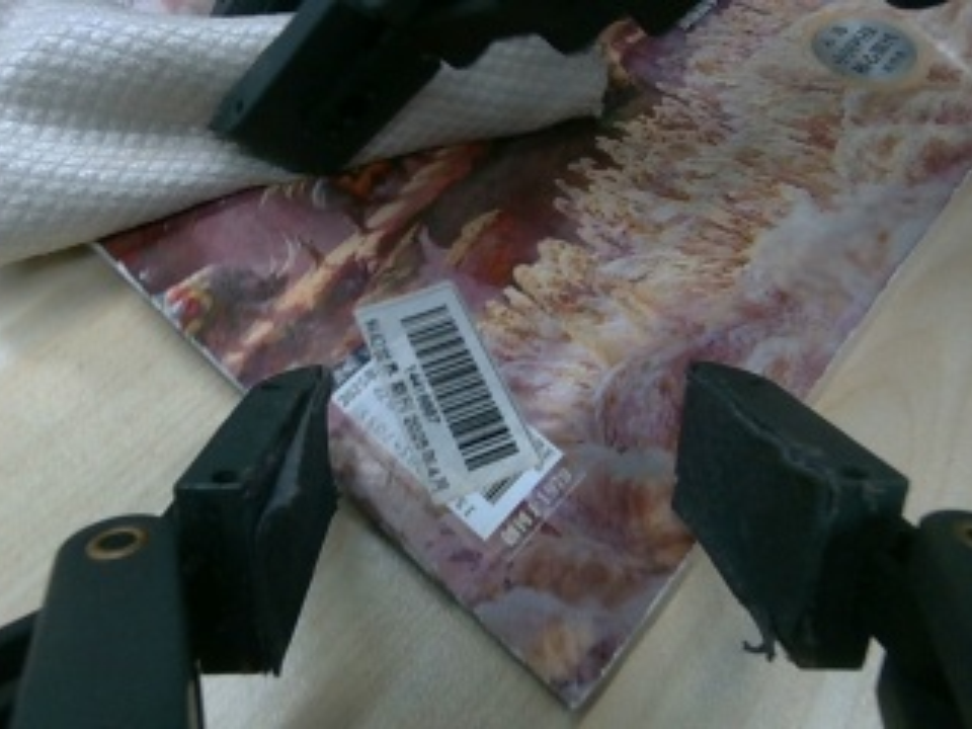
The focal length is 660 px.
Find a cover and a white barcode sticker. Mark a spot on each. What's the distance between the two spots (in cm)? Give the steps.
Cover: at (687, 229), depth ≈ 13.2 cm
White barcode sticker: at (444, 396), depth ≈ 11.3 cm
Offset across the image ≈ 5.9 cm
Depth offset = 13.2 - 11.3 = 1.9 cm
Straight-line distance = √(offset across the image² + depth offset²) = √(5.9² + 1.9²) = 6.2 cm
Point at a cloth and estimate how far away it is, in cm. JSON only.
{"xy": [53, 95], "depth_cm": 11.5}
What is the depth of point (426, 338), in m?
0.119
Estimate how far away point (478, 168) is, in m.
0.139
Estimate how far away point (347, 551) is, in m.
0.107
